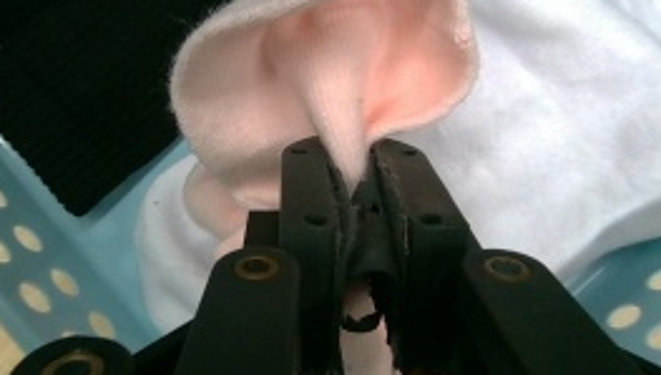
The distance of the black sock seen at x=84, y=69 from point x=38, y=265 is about 56 mm.
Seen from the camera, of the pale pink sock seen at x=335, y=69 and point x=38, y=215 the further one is point x=38, y=215.
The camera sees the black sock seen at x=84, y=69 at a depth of 149 mm.
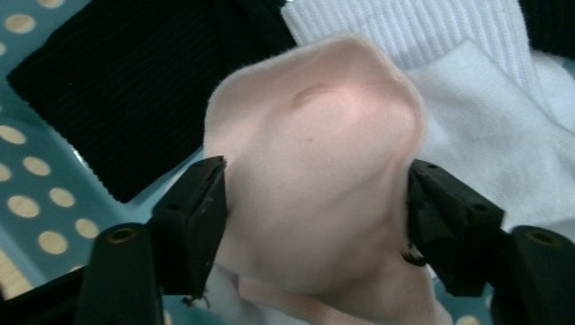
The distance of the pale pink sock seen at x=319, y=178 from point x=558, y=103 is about 105 mm.
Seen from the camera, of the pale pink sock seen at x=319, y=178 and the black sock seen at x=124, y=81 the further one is the black sock.
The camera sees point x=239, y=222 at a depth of 89 mm.
